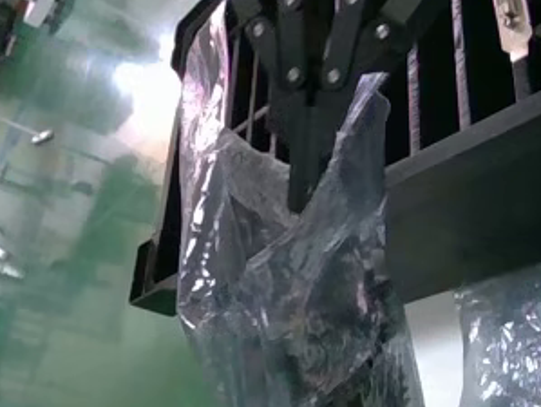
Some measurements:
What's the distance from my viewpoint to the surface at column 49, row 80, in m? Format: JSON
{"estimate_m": 5.994}
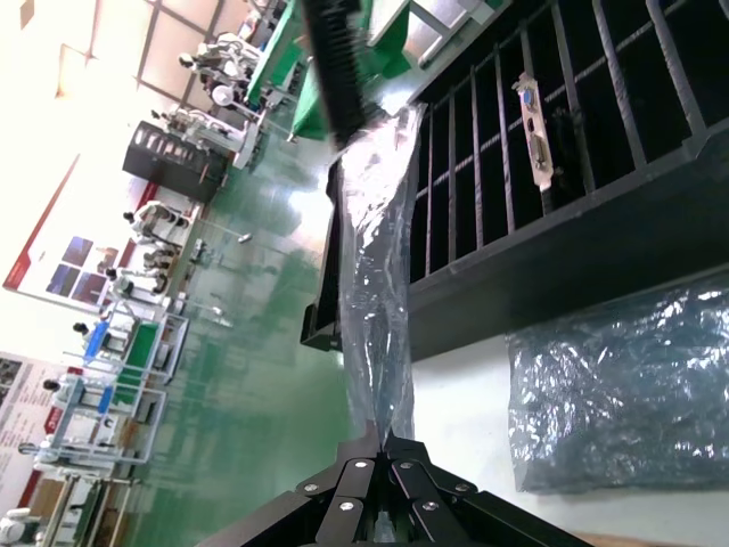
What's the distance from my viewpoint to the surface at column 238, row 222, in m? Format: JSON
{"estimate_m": 6.102}
